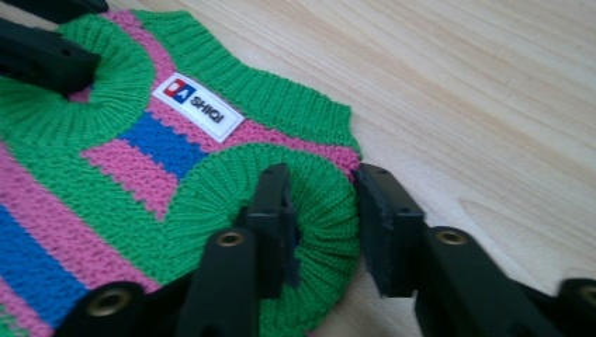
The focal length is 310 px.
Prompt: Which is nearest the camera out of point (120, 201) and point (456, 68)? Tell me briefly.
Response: Checking point (120, 201) against point (456, 68), the one with less depth is point (120, 201).

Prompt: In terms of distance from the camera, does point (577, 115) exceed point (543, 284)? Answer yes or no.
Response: Yes.

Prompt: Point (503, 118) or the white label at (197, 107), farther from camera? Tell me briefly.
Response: Looking at point (503, 118) and the white label at (197, 107), the one further back is point (503, 118).

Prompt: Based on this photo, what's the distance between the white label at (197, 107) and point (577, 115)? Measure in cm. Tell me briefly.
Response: The direct distance between the white label at (197, 107) and point (577, 115) works out to 15.6 cm.

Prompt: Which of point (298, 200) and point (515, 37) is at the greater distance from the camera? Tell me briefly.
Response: Between point (298, 200) and point (515, 37), the greater distance from the camera belongs to point (515, 37).

